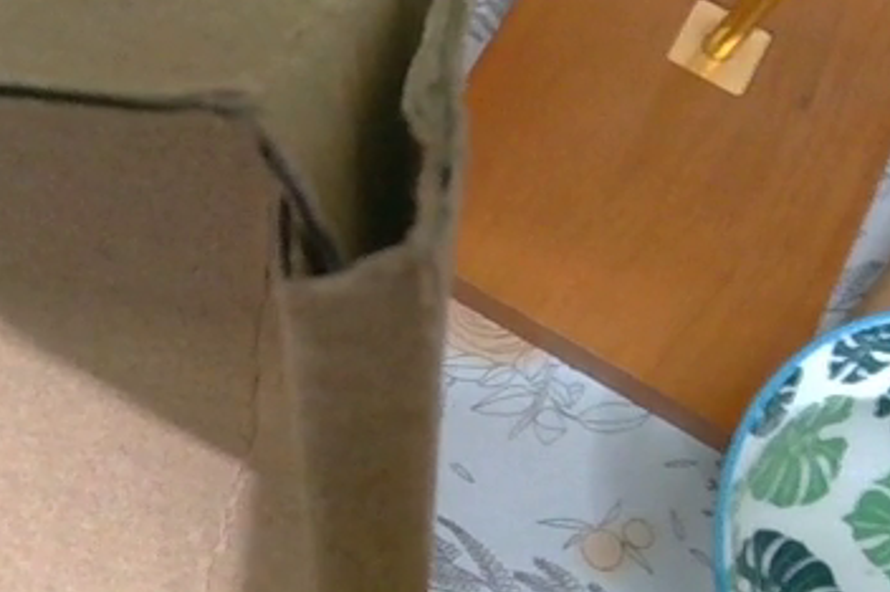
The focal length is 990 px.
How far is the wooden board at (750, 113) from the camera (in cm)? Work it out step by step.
Real span ≈ 11.9 cm
Edges: (512, 6), (883, 173)
Span in pixels = √((883 - 512)² + (173 - 6)²) = 407 px
Distance from the camera = focal length · real span / span in pixels = 990 · 11.9 / 407 = 28.9 cm
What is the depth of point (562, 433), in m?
0.275
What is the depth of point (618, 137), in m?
0.283
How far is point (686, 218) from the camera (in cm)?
27.8
